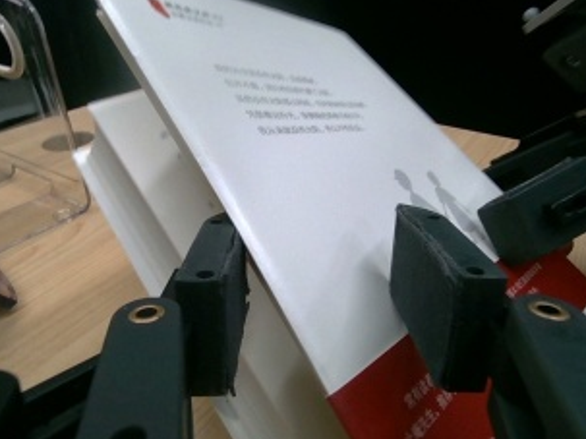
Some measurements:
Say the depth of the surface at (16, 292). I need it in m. 0.235 metres
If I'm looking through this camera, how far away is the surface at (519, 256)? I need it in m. 0.154 metres
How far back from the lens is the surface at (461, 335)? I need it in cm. 6.6 centimetres
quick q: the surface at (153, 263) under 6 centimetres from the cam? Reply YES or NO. NO
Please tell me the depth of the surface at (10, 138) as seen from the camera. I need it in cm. 32.3 centimetres
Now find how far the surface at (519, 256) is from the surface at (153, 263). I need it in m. 0.128 metres
